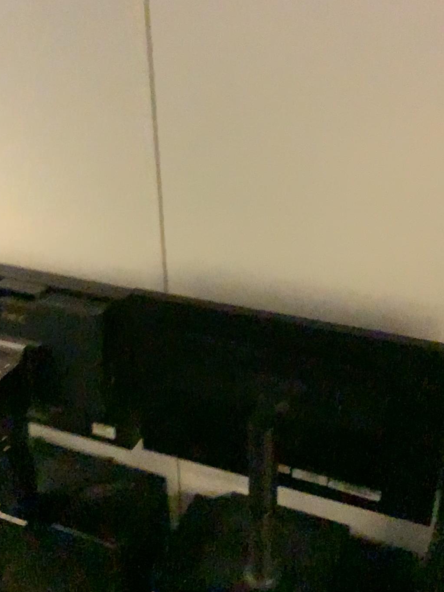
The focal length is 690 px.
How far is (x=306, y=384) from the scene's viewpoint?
1140 mm

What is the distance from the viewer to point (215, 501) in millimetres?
1486

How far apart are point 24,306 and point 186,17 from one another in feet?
2.06

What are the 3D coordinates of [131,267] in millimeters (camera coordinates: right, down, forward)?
(-173, -55, 1318)

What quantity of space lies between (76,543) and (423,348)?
84 cm

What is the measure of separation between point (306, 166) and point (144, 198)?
0.31m

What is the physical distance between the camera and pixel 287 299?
1.22 meters

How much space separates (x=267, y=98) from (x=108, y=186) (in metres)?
0.36

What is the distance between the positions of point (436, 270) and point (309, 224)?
0.69 ft

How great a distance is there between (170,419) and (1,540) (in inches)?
24.0

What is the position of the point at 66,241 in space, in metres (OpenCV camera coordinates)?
(-0.31, -0.11, 1.37)

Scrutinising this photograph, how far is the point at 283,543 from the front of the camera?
1.31 m

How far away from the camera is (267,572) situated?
4.25 ft

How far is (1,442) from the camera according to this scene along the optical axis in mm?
1631

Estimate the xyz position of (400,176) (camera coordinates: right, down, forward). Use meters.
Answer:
(0.27, -0.18, 1.03)

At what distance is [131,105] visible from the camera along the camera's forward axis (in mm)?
1154

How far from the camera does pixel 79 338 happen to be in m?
1.30

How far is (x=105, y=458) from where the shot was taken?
5.16 ft
